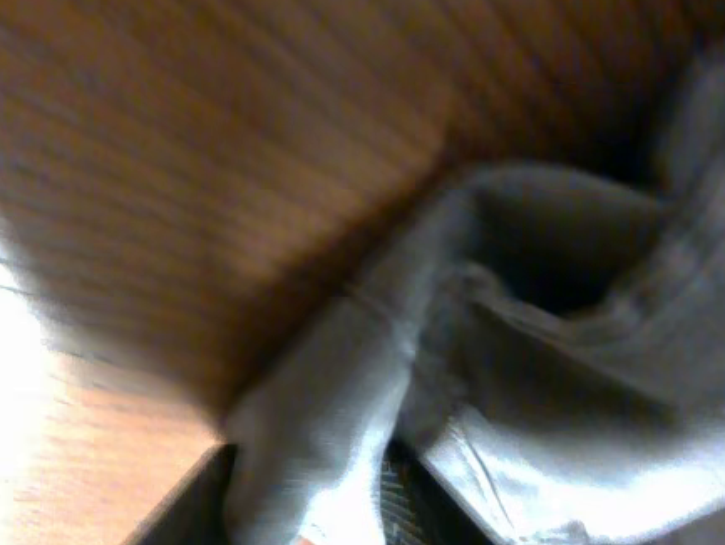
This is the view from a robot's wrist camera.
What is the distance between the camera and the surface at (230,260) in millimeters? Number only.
68
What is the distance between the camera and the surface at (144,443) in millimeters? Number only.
89
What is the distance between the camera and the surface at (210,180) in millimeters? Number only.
59
